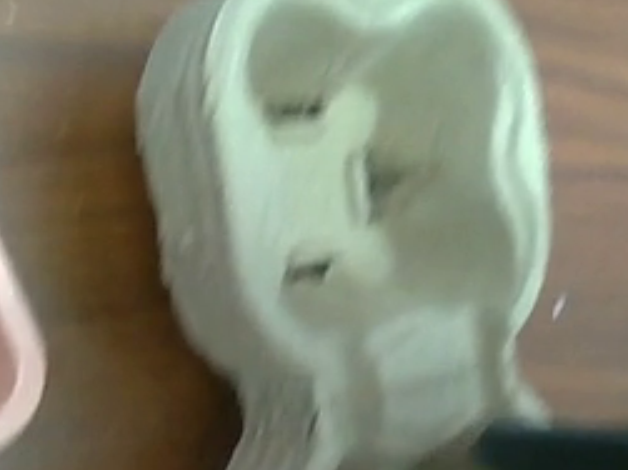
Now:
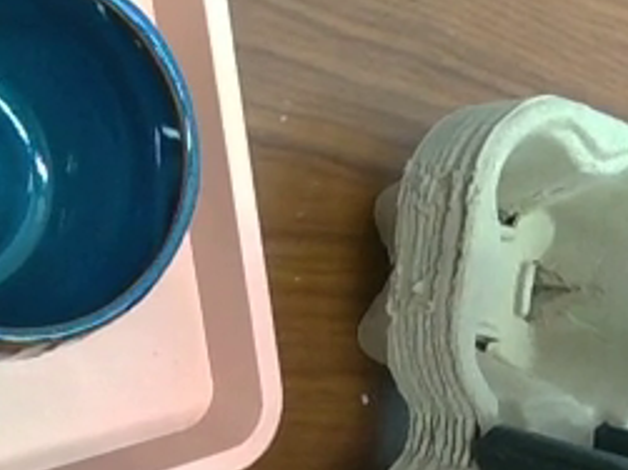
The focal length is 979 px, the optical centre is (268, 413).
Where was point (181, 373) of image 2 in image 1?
out of view
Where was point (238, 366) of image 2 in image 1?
out of view
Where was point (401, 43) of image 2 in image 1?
out of view
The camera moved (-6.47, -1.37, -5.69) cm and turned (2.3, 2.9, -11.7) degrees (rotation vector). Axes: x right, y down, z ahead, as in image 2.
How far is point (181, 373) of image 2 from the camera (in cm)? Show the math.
Same point in image 1: out of view, so can't triangulate
Depth ≈ 28.5 cm
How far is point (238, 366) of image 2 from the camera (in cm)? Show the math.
Same point in image 1: out of view, so can't triangulate
Depth ≈ 28.2 cm
